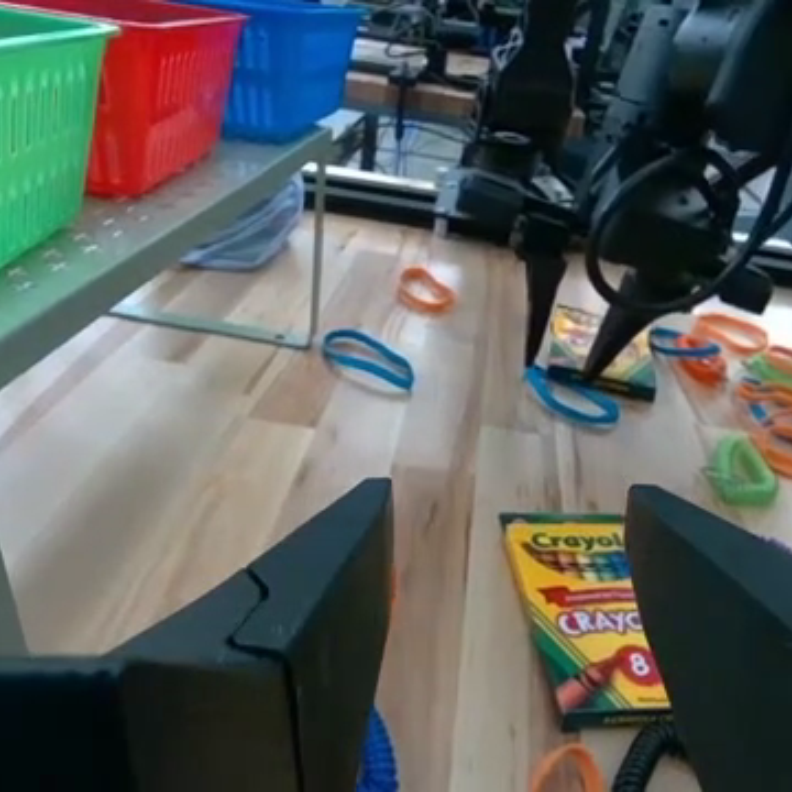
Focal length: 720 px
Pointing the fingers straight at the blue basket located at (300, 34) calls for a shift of 0.081 m to the left and 0.104 m up.
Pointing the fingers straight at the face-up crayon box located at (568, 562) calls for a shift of 0.043 m to the right and 0.123 m down.
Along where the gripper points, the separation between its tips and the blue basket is 0.275 m.
